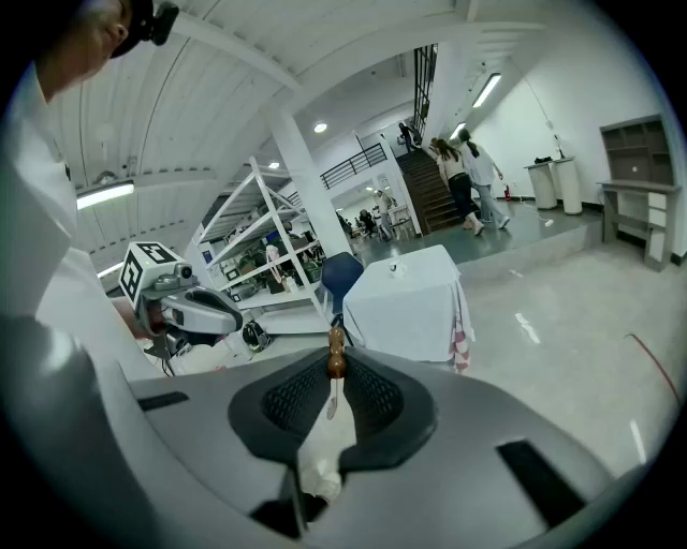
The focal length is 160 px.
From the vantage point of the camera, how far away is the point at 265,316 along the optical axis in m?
2.860

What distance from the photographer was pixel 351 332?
3.451 feet

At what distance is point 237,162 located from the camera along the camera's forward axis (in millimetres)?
2070

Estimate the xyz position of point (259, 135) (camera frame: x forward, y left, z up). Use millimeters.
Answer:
(1723, 1147, 1896)

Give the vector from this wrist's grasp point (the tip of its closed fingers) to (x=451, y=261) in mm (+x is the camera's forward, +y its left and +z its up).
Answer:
(773, -672, 118)

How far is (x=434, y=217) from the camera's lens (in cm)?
319.1

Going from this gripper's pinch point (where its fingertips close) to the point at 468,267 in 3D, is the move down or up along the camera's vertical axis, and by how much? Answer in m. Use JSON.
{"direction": "up", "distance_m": 0.099}

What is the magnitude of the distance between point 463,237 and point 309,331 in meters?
2.675

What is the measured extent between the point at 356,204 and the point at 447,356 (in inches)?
293.77

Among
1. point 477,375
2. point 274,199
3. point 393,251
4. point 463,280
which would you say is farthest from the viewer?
point 393,251

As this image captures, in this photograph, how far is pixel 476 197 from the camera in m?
2.780

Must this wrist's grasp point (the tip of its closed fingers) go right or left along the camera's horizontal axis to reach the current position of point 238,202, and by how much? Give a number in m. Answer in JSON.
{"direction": "left", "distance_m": 1.229}

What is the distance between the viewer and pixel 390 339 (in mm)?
944

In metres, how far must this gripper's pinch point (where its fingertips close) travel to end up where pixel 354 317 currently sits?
0.917

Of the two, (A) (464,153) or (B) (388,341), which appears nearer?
(B) (388,341)

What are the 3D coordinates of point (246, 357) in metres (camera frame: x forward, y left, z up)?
(2.044, 1.412, -1.273)

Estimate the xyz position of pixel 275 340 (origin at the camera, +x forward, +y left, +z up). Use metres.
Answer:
(2.267, 1.011, -1.046)

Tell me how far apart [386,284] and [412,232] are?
2995mm

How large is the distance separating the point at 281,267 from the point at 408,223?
2894 millimetres

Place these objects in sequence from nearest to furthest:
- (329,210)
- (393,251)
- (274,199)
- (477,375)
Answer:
(477,375) < (274,199) < (329,210) < (393,251)

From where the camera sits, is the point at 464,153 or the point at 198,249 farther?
the point at 198,249

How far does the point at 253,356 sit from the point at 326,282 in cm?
158.9

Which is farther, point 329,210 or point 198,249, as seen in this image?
point 198,249

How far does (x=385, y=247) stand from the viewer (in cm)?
384.9

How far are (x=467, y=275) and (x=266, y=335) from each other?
8.918ft

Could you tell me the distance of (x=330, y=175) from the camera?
6.919 meters

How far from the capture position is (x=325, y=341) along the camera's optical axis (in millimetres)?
1834
